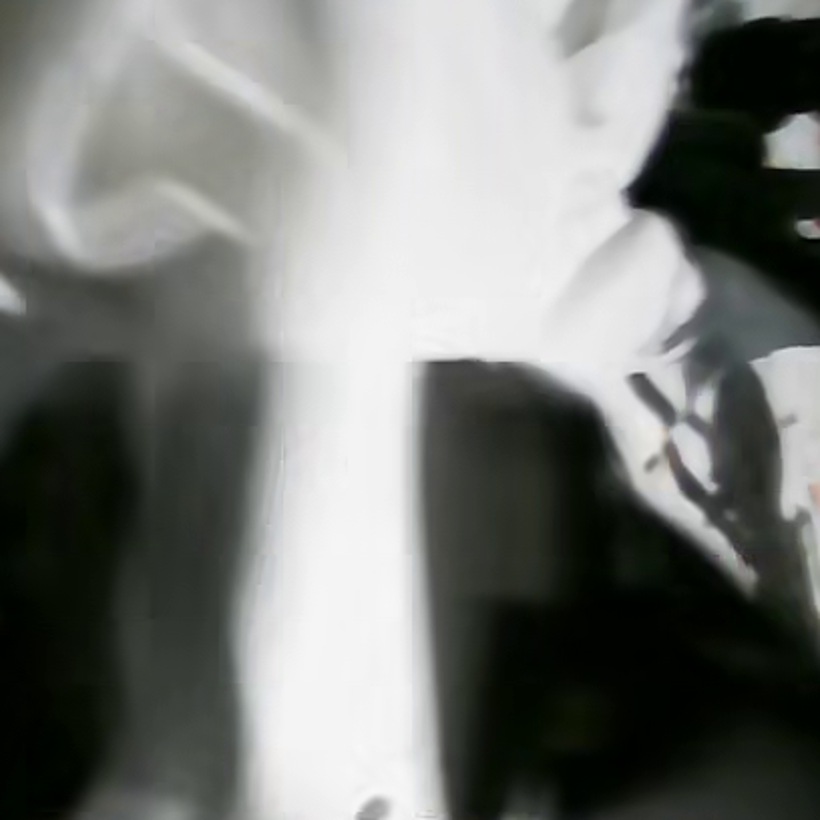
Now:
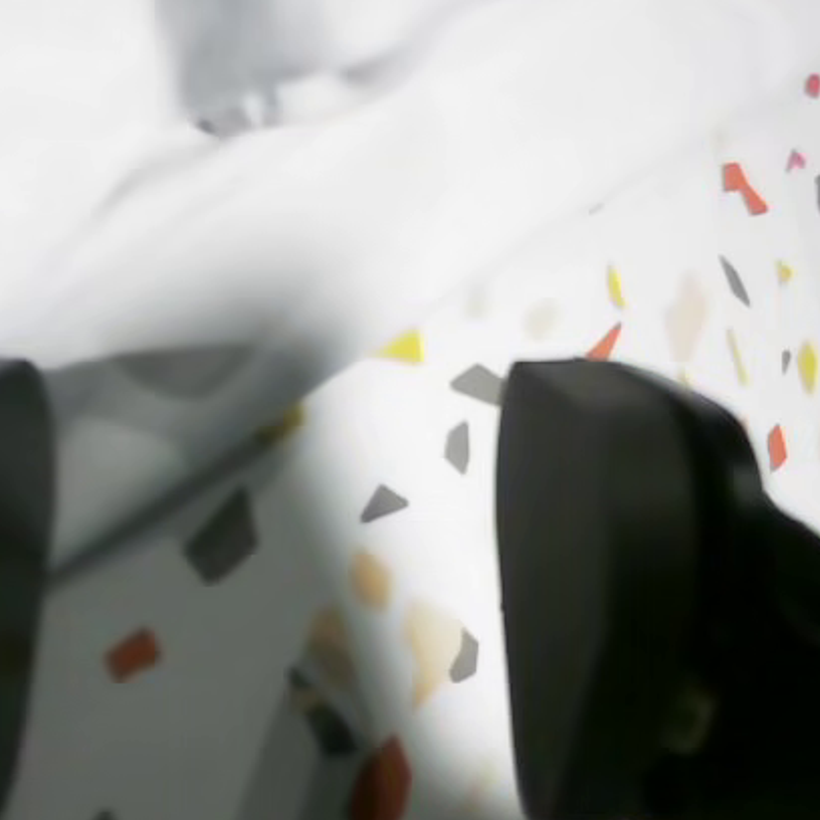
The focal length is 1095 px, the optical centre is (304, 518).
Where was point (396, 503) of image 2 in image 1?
out of view
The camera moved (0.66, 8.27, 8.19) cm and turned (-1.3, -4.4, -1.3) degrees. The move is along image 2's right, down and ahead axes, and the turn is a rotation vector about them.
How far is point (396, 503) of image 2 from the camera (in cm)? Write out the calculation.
Same point in image 1: out of view, so can't triangulate
Depth ≈ 15.2 cm
